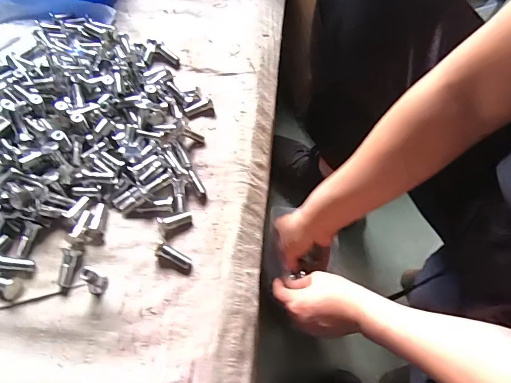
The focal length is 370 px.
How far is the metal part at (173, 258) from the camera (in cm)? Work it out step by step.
Endpoints: (156, 249), (191, 271)
Physical span ~ 4.0 cm
Span in the image = sqrt((191 - 156)**2 + (271 - 249)**2) = 41 px
Distance from the camera = focal length * physical span / span in the image = 370 * 4.0 / 41 = 36.1 cm
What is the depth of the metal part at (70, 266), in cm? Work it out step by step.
Endpoints: (73, 246), (66, 292)
Physical span ~ 4.5 cm
Span in the image = sqrt((73 - 66)**2 + (292 - 246)**2) = 47 px
Distance from the camera = focal length * physical span / span in the image = 370 * 4.5 / 47 = 35.4 cm
